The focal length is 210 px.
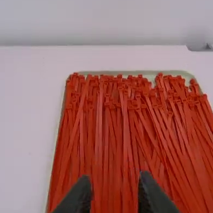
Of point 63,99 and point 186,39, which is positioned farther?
point 186,39

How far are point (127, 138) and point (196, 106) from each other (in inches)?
5.71

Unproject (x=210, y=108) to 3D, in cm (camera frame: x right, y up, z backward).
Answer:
(18.1, -0.2, -36.3)

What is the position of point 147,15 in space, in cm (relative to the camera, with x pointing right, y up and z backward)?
(9.8, 22.1, -51.0)

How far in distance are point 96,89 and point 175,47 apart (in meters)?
0.263

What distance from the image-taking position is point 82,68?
465 mm

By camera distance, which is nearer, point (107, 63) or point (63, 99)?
point (63, 99)

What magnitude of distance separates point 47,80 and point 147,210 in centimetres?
39.4

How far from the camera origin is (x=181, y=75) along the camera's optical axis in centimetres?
43.9

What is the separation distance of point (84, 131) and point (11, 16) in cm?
36.3

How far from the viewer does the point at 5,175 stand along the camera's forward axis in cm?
28.8

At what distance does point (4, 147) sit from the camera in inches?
12.57

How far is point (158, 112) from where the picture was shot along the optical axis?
354mm

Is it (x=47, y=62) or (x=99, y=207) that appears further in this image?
(x=47, y=62)

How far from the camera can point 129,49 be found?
524mm

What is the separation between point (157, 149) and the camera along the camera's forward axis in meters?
0.307

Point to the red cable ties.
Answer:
(137, 137)

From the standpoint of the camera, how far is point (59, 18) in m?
0.513
